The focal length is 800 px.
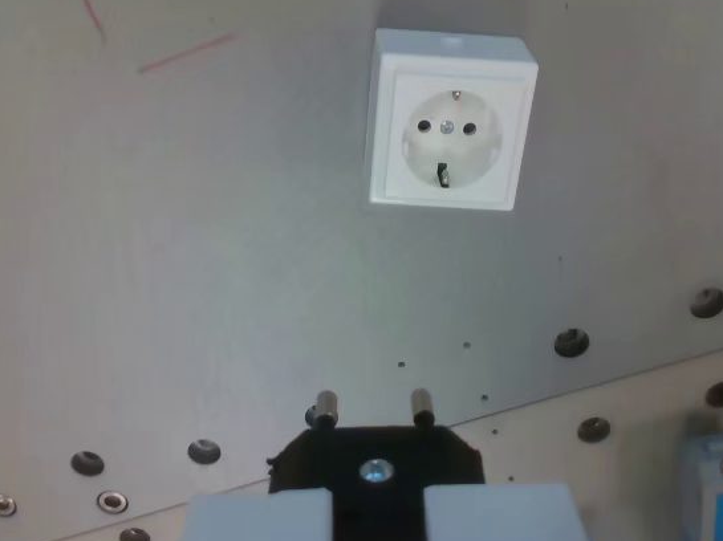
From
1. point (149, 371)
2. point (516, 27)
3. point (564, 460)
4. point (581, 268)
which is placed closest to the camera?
point (516, 27)

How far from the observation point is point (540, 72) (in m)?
0.36

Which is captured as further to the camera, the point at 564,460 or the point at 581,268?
the point at 564,460

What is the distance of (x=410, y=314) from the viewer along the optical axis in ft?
1.35

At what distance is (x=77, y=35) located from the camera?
1.142 feet

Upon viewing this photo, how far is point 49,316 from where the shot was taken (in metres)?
0.41

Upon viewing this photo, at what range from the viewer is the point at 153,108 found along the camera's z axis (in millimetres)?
362

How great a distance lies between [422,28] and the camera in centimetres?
34.7

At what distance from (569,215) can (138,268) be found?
0.21m

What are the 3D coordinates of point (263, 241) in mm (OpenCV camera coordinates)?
(-48, -14, 392)

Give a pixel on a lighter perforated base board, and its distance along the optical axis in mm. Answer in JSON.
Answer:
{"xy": [620, 462], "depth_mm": 461}

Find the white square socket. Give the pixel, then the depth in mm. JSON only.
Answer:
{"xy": [451, 121], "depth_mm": 329}

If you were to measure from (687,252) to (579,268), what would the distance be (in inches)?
2.09

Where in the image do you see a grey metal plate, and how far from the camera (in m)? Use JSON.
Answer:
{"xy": [170, 256], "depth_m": 0.396}

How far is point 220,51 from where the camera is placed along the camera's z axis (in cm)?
35.1

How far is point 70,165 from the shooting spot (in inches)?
14.73

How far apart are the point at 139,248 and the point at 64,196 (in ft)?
0.14

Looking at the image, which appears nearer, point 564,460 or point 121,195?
point 121,195

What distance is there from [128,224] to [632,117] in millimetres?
240

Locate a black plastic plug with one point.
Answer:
(374, 464)

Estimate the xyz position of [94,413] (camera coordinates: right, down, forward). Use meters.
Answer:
(-0.146, 0.078, 0.439)
